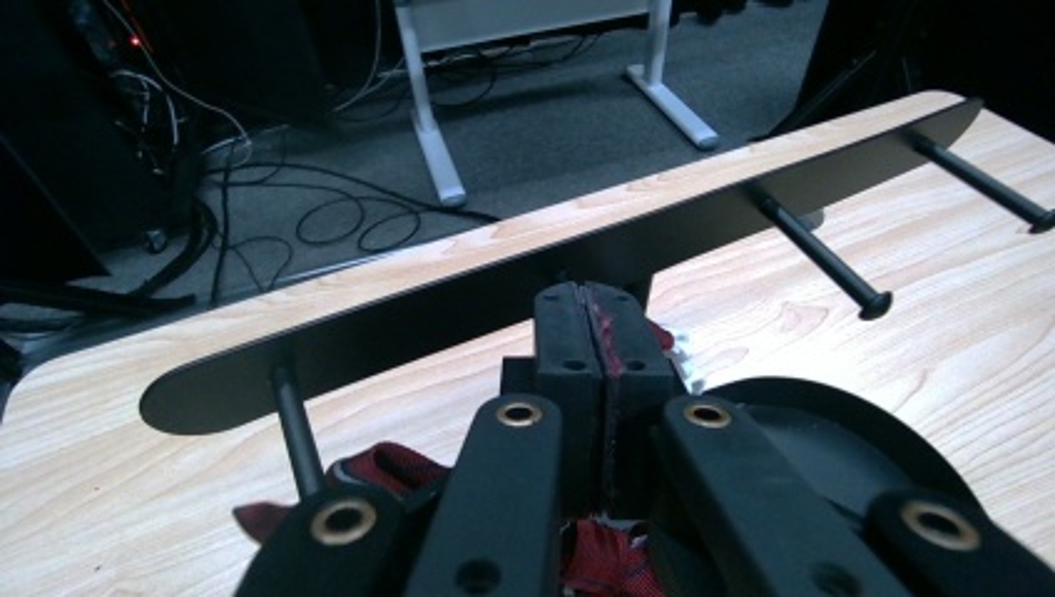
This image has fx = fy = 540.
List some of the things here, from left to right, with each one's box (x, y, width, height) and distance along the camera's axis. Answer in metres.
- black cable: [0, 316, 87, 25]; 1.211 m
- black cable: [132, 199, 84, 97]; 1.441 m
- black cable: [209, 154, 25, 154]; 1.294 m

